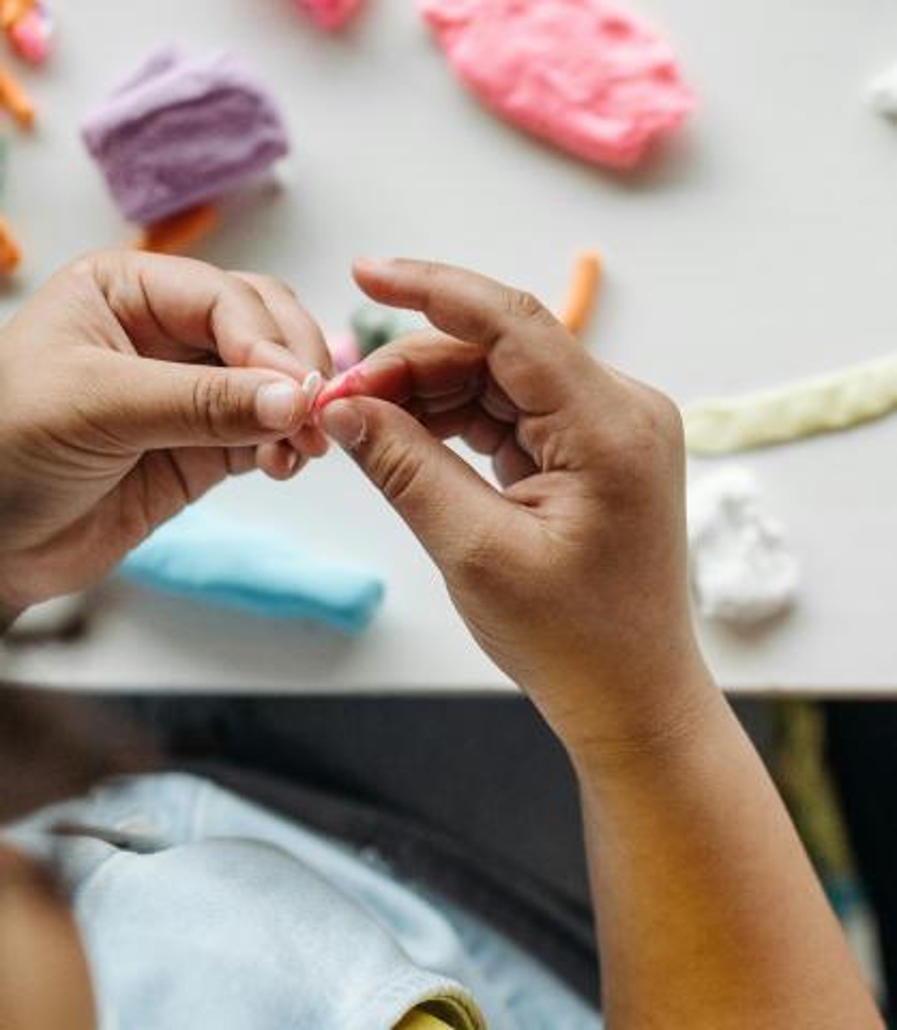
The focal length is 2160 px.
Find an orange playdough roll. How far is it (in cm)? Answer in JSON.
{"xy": [582, 290], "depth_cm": 65.0}
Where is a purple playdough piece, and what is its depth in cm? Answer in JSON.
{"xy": [183, 134], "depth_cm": 66.2}
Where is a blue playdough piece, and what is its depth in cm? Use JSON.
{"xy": [252, 574], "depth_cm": 64.8}
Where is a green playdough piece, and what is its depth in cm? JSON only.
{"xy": [380, 327], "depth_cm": 65.3}
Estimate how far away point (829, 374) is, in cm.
64.0
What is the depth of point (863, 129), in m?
0.649
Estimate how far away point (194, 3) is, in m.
0.684
